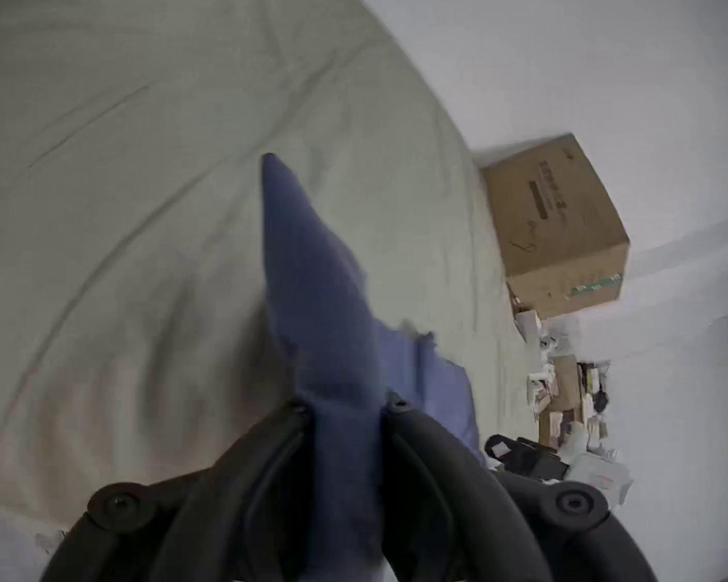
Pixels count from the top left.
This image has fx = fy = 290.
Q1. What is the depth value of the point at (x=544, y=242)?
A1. ~96.3 centimeters

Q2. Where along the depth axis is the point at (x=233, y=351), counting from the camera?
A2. ~16.9 centimeters

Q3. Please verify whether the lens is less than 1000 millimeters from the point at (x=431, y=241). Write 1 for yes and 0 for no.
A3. 1

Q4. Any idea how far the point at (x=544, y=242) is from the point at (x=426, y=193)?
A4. ~72.3 centimeters

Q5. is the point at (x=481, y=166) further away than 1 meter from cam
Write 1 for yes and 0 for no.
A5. 1

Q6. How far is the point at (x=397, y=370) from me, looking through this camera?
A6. ~29.2 centimeters

